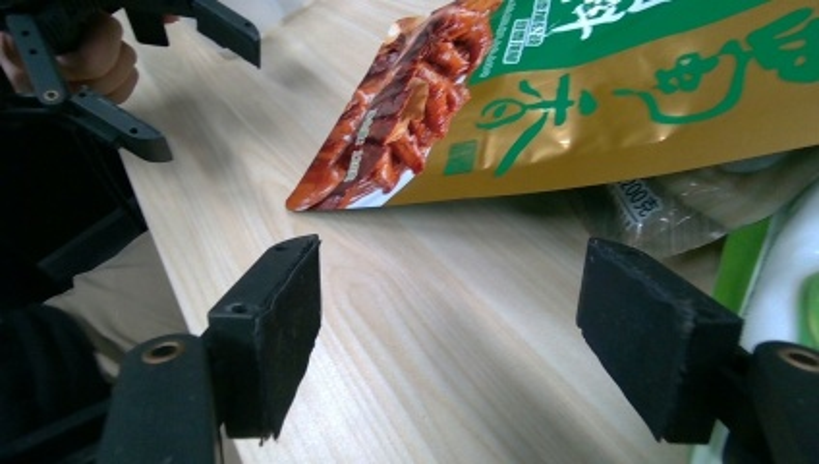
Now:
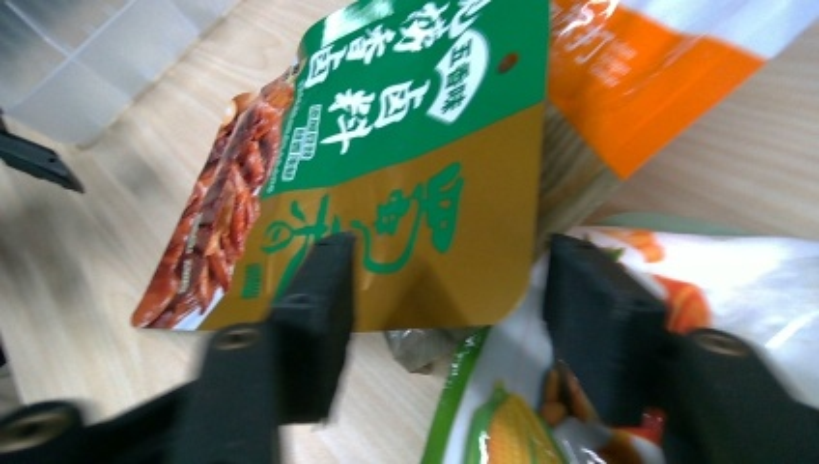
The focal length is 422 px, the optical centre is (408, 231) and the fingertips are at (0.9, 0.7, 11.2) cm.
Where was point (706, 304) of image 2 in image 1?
out of view
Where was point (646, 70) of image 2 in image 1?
out of view
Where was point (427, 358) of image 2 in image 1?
[683, 247]
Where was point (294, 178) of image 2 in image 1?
[520, 62]
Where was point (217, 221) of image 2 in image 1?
[403, 110]
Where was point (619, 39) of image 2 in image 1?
out of view
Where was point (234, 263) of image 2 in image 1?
[432, 145]
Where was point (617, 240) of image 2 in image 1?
out of view
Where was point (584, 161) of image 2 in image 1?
out of view
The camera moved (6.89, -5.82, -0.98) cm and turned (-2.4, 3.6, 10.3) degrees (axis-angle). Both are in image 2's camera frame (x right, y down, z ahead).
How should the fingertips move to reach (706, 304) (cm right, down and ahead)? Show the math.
Match in image 1: out of view, so can't triangulate
Depth by eye ≈ 9.8 cm
Right of the camera = (x - centre x) × depth / focal length = (706 - 408) × 9.8 / 422 = 6.9 cm
Down from the camera = (y - centre y) × depth / focal length = (304 - 231) × 9.8 / 422 = 1.7 cm
From the fingertips = (right, down, depth) - fingertips = (6.9, 1.7, 9.8) - (0.9, 0.7, 11.2) = (6.0, 1.0, -1.4) cm
Would the fingertips close on that exact spot? no
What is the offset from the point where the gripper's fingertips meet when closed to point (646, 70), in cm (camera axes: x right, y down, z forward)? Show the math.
Match in image 1: out of view, so can't triangulate
Depth by eye ≈ 11.7 cm
Right of the camera = (x - centre x) × depth / focal length = (646 - 408) × 11.7 / 422 = 6.6 cm
Down from the camera = (y - centre y) × depth / focal length = (70 - 231) × 11.7 / 422 = -4.5 cm
From the fingertips = (right, down, depth) - fingertips = (6.6, -4.5, 11.7) - (0.9, 0.7, 11.2) = (5.7, -5.2, 0.5) cm
Would the fingertips close on that exact spot? no
